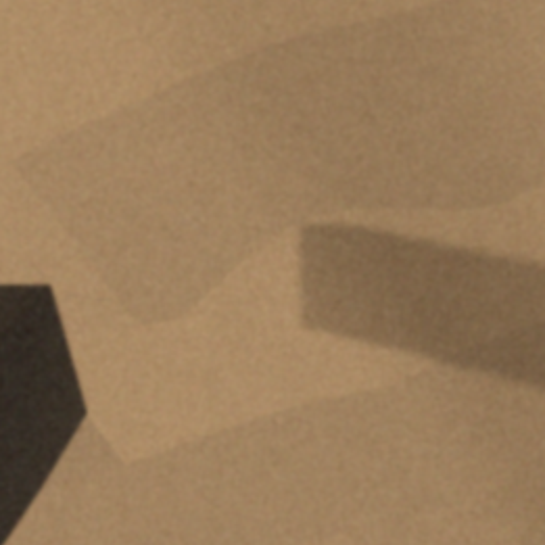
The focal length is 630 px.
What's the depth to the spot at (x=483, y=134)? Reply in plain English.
In camera coordinates, the spot at (x=483, y=134) has a depth of 11.2 cm.
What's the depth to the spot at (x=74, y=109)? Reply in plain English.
In camera coordinates, the spot at (x=74, y=109) has a depth of 12.1 cm.
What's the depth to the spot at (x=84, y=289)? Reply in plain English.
In camera coordinates, the spot at (x=84, y=289) has a depth of 13.9 cm.
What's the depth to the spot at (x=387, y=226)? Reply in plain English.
In camera coordinates, the spot at (x=387, y=226) has a depth of 12.4 cm.
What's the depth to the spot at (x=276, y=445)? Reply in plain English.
In camera coordinates, the spot at (x=276, y=445) has a depth of 15.5 cm.
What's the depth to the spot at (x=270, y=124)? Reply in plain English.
In camera coordinates, the spot at (x=270, y=124) has a depth of 11.7 cm.
